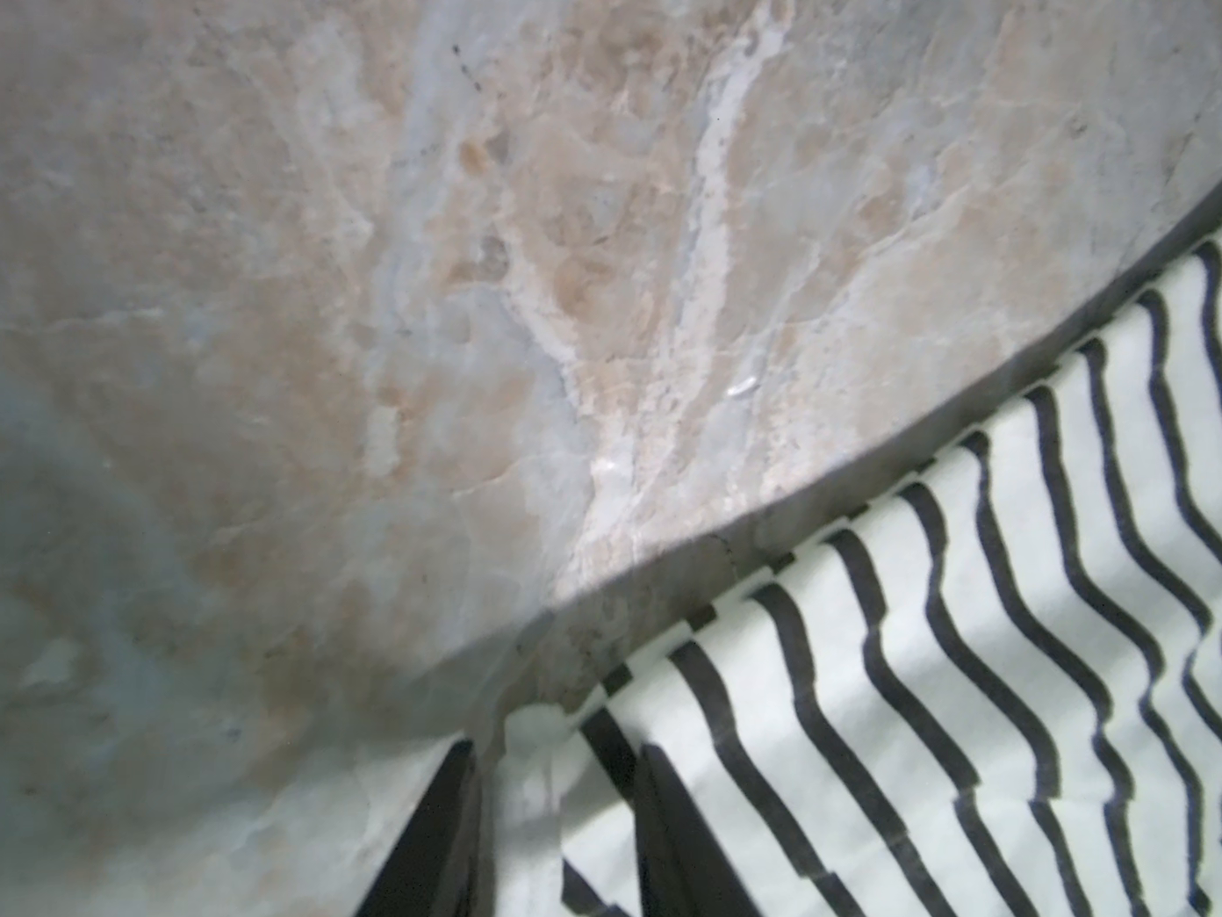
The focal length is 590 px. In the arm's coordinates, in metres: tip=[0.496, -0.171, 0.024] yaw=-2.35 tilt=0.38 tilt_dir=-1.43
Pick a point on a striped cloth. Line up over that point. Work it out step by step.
Striped cloth: pixel (1044, 714)
Where the gripper would land: (550, 772)
Offset right in the image ≈ 0.113 m
Offset up in the image ≈ -0.013 m, after correcting for the viewing angle (in raw pixels, the point is above the landing spot)
Image right, in the arm's axes = (cos(yaw), sin(yaw)) = (cos(-2.35), sin(-2.35)) = (-0.703, -0.711)
Image up, in the arm's axes = (-sin(yaw), cos(yaw)) = (0.711, -0.703)
Move = offset right × image right + offset up × image up = 0.113 × (-0.703, -0.711) + (-0.013) × (0.711, -0.703) = (-0.089, -0.071) m
Target = tip + move = (0.496, -0.171) + (-0.089, -0.071) = (0.407, -0.242) m
Length of the move = √((-0.089)² + (-0.071)²) = 0.114 m
Lined up before the move (within 0.02 m)? 0.114 ≥ 0.02, so no
